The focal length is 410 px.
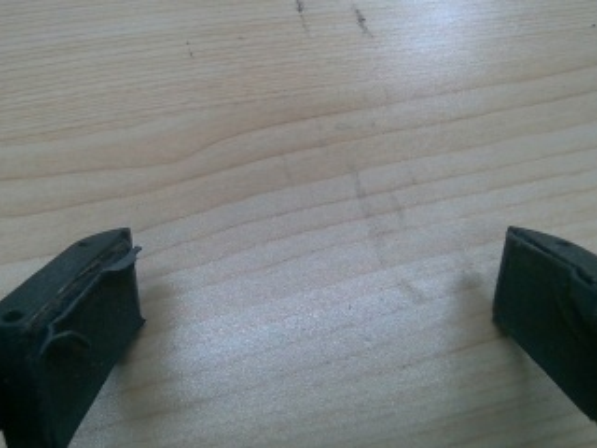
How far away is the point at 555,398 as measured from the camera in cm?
10.0

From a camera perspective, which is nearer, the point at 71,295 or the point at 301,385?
the point at 71,295

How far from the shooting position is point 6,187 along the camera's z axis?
118 mm

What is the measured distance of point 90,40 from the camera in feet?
0.48

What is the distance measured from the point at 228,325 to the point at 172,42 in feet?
0.35

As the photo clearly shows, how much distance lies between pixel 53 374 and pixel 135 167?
0.250ft

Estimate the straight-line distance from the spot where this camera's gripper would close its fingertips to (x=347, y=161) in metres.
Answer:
0.03

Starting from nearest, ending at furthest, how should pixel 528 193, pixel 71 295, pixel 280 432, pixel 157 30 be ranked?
pixel 71 295, pixel 280 432, pixel 528 193, pixel 157 30

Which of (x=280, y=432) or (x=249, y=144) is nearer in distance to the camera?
(x=280, y=432)

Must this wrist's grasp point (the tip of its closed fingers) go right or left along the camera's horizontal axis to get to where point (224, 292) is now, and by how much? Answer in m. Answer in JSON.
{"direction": "left", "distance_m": 0.023}

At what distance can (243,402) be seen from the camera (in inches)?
3.79

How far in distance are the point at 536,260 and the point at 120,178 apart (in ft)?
0.36

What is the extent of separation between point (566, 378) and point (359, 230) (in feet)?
0.19

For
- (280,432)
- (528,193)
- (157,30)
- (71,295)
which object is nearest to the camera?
(71,295)

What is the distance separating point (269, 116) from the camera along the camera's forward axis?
133 millimetres

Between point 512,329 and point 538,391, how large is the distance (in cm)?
2.3

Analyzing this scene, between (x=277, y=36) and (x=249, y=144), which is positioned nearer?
(x=249, y=144)

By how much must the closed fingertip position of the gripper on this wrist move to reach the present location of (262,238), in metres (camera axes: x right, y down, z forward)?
(-0.013, -0.004, 0.001)

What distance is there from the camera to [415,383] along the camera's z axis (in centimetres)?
10.0

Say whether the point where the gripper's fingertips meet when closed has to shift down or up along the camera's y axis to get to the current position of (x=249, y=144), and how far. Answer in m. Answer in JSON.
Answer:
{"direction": "up", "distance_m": 0.033}

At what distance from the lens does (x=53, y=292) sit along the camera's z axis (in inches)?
2.47

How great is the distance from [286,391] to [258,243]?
0.130 feet

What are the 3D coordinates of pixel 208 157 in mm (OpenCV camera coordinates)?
(-29, -21, 126)

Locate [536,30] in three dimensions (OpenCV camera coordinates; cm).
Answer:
(8.8, -7.2, 15.5)

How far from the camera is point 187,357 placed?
10.0cm

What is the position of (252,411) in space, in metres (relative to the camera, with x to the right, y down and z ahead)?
(-0.011, 0.045, 0.096)

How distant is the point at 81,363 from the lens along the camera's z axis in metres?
0.07
